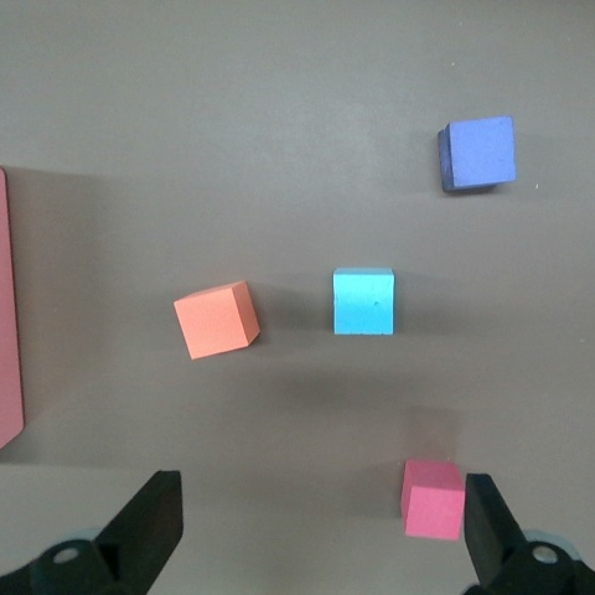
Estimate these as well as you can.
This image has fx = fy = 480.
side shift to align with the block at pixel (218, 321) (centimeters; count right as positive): -12
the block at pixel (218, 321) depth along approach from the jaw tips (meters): 0.31
